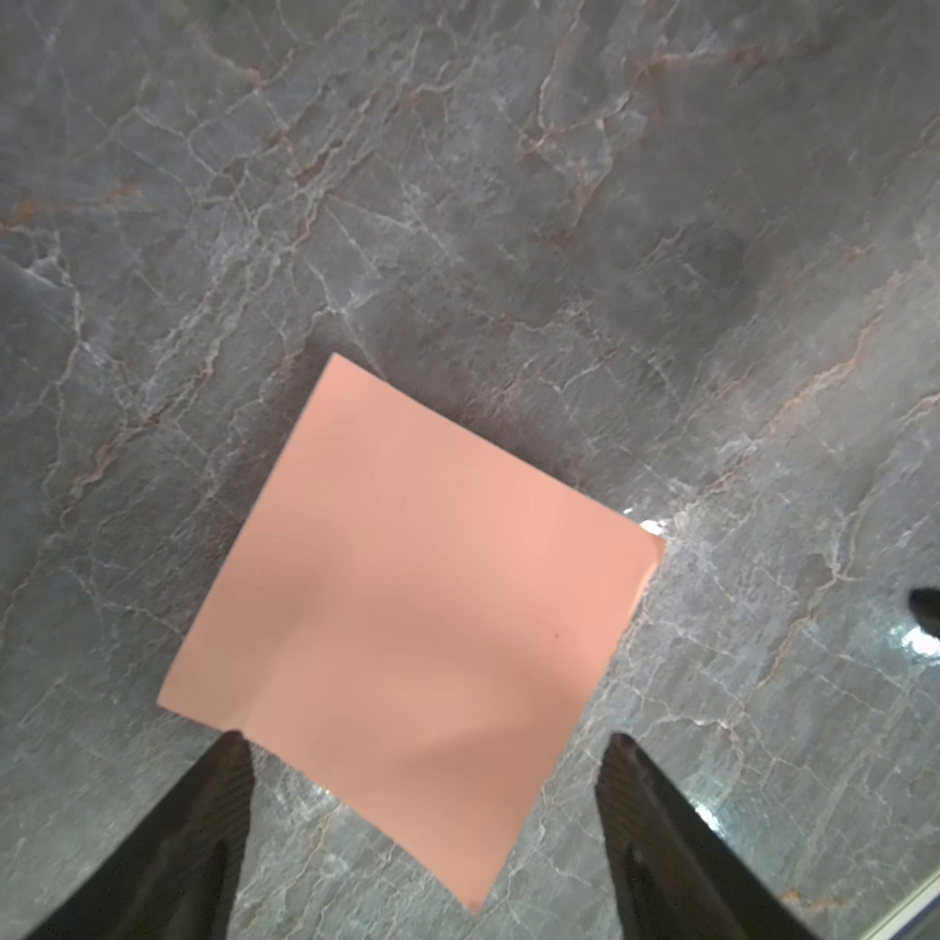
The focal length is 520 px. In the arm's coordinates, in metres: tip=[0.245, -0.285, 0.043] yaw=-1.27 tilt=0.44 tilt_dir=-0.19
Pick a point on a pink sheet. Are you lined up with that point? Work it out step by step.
Pink sheet: pixel (424, 595)
Spot straight below the gripper: (402, 717)
Error right in the image ~ 0.005 m
Error up in the image ~ 0.024 m
Image right, in the arm's axes = (cos(yaw), sin(yaw)) = (cos(-1.27), sin(-1.27)) = (0.296, -0.955)
Image up, in the arm's axes = (-sin(yaw), cos(yaw)) = (0.955, 0.296)
Move = error right * image right + error up * image up = 0.005 * (0.296, -0.955) + 0.024 * (0.955, 0.296) = (0.024, 0.002) m
Target = tip + move = (0.245, -0.285) + (0.024, 0.002) = (0.269, -0.283) m
Distance to move = sqrt(0.024**2 + 0.002**2) = 0.024 m
Lined up (within 0.02 m)? 0.024 >= 0.02, so no
